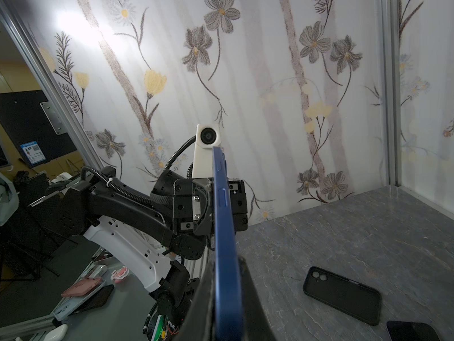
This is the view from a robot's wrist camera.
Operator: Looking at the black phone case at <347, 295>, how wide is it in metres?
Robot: roughly 0.073 m
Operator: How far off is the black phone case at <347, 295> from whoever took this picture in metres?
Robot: roughly 0.437 m
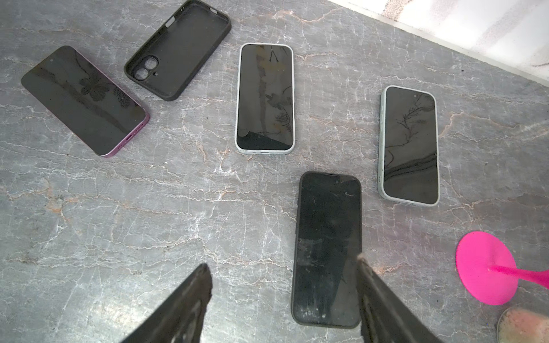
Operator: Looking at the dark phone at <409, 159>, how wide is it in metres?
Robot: roughly 0.074 m
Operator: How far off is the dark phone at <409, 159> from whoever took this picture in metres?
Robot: roughly 0.246 m
